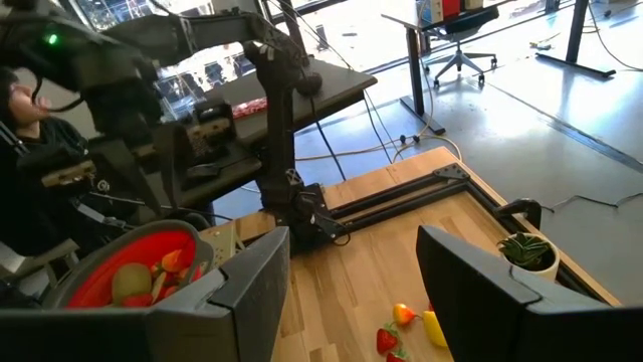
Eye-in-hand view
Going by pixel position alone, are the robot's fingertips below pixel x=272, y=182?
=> yes
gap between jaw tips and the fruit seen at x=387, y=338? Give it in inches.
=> 17.1
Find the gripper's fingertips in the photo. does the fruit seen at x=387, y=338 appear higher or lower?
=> lower
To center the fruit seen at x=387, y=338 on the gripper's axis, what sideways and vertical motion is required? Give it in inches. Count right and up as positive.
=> (3.0, -13.0)
